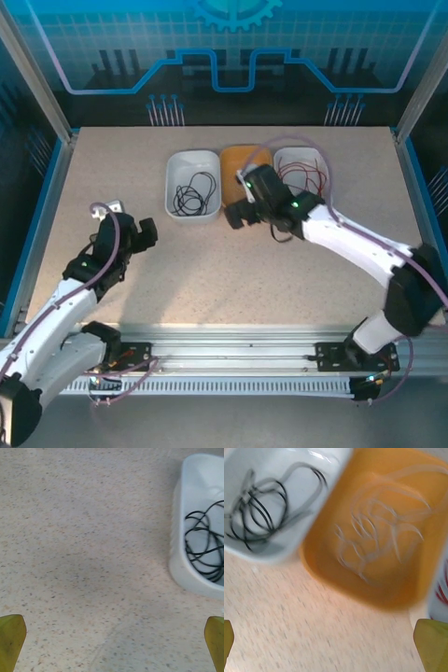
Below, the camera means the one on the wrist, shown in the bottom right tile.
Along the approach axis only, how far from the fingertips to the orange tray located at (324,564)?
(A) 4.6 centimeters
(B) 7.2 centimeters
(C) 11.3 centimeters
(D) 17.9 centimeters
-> (D)
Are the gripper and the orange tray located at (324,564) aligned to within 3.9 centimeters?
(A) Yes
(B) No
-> (B)
